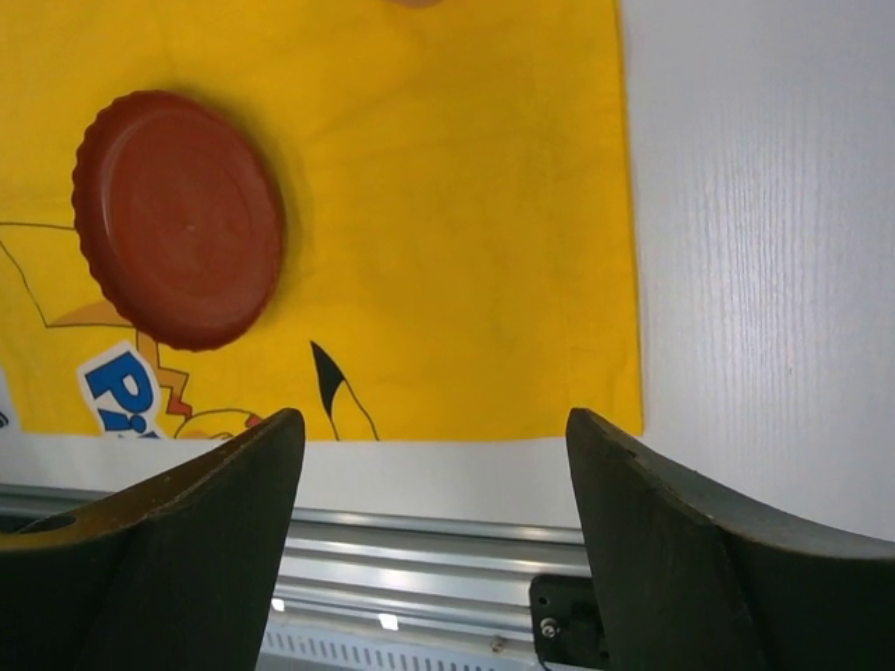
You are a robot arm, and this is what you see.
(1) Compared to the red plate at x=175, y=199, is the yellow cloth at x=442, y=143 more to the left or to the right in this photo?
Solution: Right
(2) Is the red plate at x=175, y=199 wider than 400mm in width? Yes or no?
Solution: No
